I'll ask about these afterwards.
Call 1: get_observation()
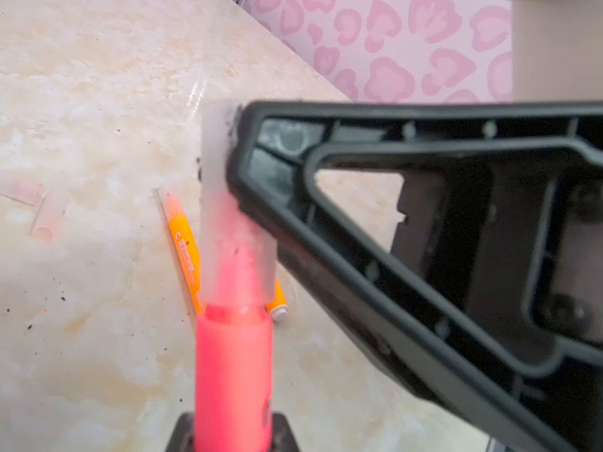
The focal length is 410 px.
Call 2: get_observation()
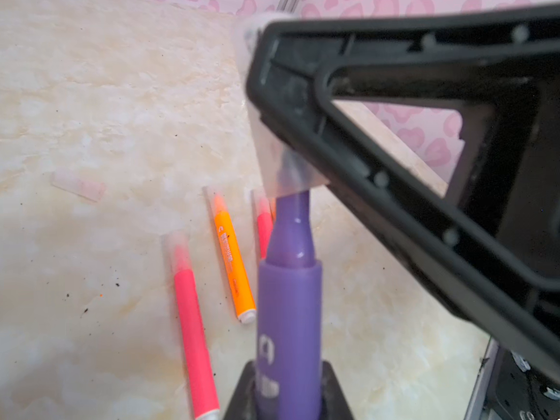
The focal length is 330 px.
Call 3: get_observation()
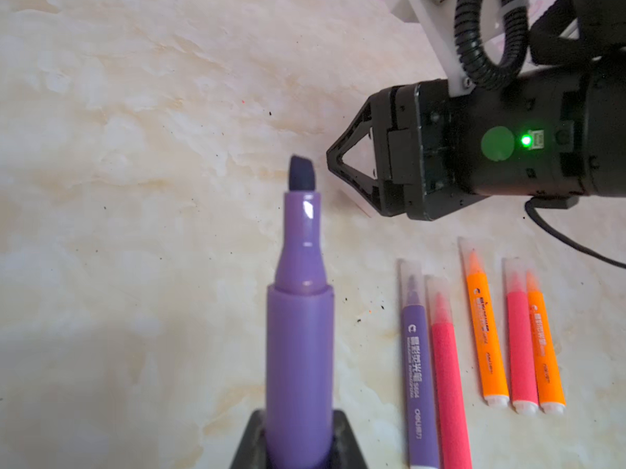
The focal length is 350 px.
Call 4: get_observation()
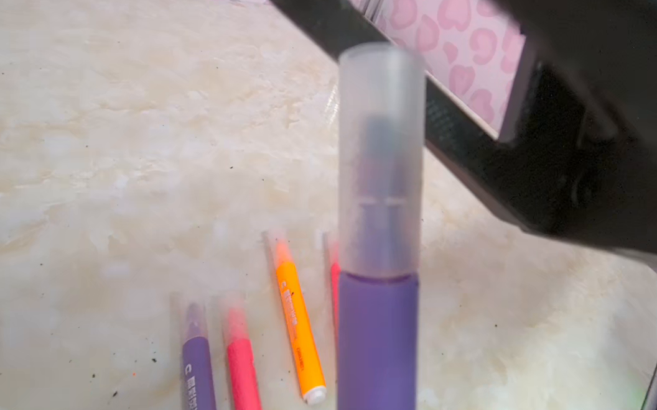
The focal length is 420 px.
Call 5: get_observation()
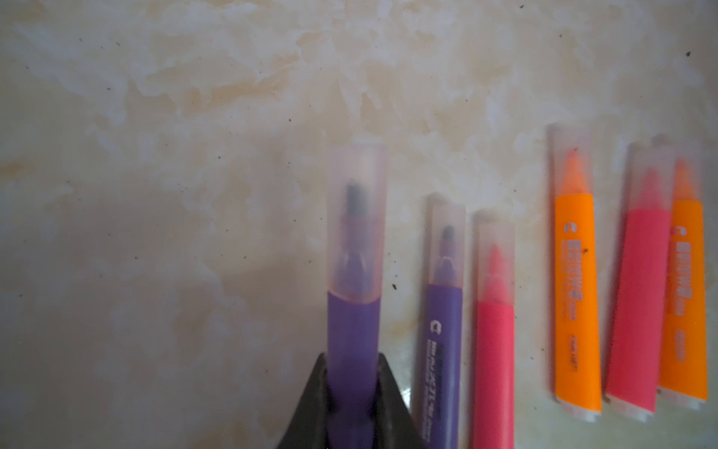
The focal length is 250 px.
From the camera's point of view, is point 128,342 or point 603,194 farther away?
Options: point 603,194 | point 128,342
point 603,194
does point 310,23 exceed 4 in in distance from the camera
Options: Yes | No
Yes
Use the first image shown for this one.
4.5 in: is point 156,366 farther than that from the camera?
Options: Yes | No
Yes
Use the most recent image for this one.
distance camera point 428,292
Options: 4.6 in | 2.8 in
4.6 in
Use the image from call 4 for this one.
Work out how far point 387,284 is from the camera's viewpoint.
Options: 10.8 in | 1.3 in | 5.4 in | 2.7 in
2.7 in
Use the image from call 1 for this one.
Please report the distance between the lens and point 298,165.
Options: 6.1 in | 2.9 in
2.9 in
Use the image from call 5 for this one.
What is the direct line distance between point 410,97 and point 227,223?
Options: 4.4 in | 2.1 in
4.4 in
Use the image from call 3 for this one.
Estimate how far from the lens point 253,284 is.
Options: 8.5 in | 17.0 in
8.5 in
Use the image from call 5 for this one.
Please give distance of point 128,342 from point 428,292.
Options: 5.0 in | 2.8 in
5.0 in
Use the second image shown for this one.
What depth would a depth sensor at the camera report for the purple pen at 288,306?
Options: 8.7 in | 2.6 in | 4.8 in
2.6 in
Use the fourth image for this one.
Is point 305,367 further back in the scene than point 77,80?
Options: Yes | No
No
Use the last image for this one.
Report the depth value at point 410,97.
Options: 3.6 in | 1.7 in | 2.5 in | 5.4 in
5.4 in
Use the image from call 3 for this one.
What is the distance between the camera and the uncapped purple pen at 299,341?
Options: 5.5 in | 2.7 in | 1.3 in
2.7 in
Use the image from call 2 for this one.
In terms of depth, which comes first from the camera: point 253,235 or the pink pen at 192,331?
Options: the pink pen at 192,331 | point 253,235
the pink pen at 192,331
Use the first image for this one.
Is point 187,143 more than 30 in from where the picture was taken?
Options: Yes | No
No
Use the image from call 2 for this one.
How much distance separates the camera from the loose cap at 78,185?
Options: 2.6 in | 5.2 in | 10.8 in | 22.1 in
10.8 in
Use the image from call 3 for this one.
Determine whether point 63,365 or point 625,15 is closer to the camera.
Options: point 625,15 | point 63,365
point 625,15
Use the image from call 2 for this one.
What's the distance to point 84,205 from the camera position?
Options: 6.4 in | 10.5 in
10.5 in
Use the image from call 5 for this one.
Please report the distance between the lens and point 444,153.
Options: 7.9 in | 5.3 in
5.3 in
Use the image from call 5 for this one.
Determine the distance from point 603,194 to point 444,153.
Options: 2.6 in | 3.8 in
3.8 in
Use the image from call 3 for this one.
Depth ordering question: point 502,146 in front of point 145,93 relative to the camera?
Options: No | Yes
Yes
